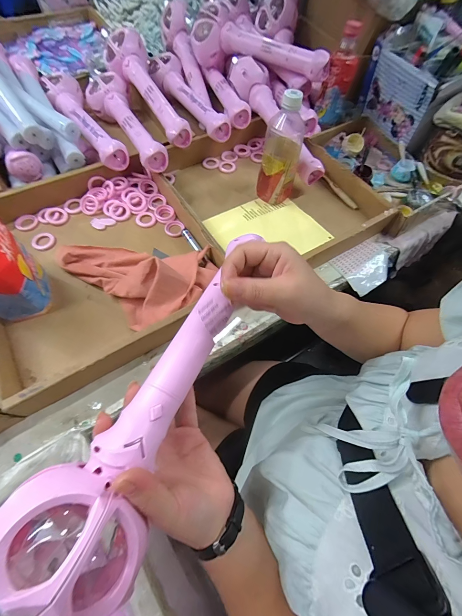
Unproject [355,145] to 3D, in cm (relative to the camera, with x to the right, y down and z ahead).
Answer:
(29.9, -38.8, 66.0)

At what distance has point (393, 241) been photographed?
550mm

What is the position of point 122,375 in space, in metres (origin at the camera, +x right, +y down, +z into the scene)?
(-0.158, 0.098, 0.402)

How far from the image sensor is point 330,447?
277 millimetres

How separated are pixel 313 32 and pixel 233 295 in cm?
81.4

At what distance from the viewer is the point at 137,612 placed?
26.8 cm

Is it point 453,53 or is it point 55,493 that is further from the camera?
point 453,53

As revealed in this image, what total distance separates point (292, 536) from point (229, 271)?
228mm

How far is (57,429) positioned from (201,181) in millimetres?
521

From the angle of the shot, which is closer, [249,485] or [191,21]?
[249,485]

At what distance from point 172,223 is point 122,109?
0.287 m

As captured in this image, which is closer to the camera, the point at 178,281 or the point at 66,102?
the point at 178,281

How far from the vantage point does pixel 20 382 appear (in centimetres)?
38.0

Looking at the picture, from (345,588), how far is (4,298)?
1.531ft

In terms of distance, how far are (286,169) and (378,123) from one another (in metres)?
0.339

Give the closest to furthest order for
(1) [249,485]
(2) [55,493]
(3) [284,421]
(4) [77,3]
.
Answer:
(2) [55,493] < (1) [249,485] < (3) [284,421] < (4) [77,3]

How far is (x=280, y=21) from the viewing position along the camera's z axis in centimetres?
62.9

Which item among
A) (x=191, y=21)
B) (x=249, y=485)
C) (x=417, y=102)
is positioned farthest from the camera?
(x=191, y=21)

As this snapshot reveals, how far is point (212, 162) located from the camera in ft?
2.040

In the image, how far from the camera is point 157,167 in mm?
515

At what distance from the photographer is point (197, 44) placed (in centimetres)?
63.1

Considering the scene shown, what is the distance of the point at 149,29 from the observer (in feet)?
2.452

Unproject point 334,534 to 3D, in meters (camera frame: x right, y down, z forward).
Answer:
(0.079, 0.171, 0.209)
